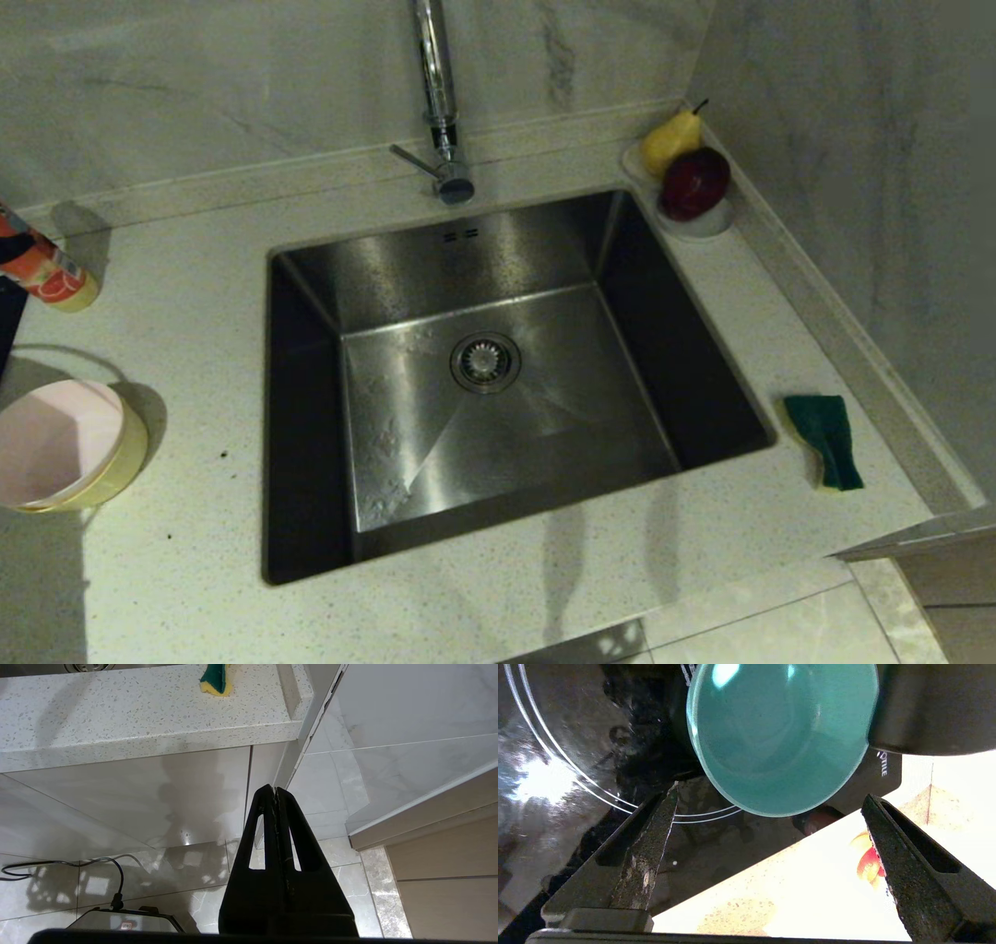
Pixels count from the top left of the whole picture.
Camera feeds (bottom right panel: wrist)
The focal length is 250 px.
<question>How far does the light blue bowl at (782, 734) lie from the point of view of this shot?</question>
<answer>194 mm.</answer>
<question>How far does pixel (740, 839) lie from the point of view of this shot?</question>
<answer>224 mm.</answer>
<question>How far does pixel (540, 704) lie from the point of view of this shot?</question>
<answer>136 mm.</answer>
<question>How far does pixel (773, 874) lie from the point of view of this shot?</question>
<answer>257 mm.</answer>
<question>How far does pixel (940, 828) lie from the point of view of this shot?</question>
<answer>337 mm.</answer>
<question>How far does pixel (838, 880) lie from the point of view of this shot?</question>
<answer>299 mm.</answer>
